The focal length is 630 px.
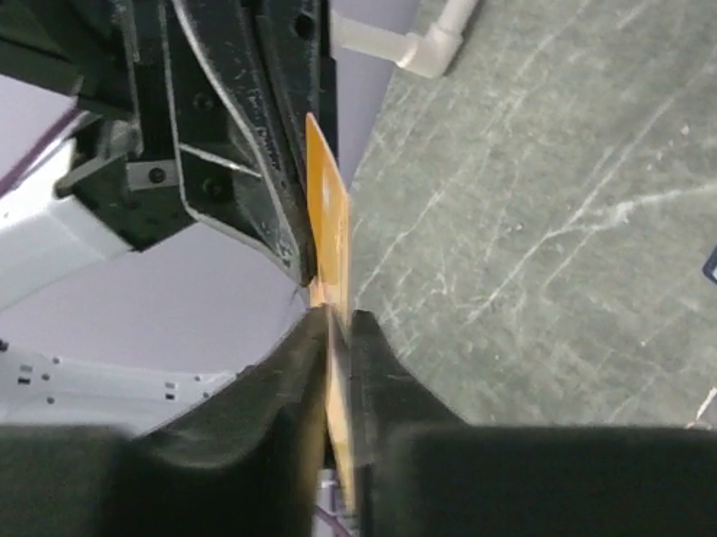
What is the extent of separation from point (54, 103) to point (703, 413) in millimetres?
638

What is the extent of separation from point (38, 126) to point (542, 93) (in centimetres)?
50.6

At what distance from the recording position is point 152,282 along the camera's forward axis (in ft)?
2.61

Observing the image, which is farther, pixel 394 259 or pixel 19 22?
pixel 394 259

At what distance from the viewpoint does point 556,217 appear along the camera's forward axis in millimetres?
447

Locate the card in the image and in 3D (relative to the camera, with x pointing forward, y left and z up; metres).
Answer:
(325,216), at (0.154, 0.008, 0.013)

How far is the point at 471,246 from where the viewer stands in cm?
53.3

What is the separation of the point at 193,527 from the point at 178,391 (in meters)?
0.49

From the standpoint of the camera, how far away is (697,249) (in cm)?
34.5

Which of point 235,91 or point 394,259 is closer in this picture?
point 235,91

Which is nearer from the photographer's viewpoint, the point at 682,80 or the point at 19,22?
the point at 19,22

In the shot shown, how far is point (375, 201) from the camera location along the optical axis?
2.316 ft

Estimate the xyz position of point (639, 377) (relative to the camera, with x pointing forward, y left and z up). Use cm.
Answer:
(36.8, -16.4, -6.3)

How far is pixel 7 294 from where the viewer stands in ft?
1.17

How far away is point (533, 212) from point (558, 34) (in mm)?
139

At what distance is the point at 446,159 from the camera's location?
1.930ft

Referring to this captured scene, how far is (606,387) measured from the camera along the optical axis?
0.39 m

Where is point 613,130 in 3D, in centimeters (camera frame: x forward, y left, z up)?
(40.9, -16.8, 9.1)
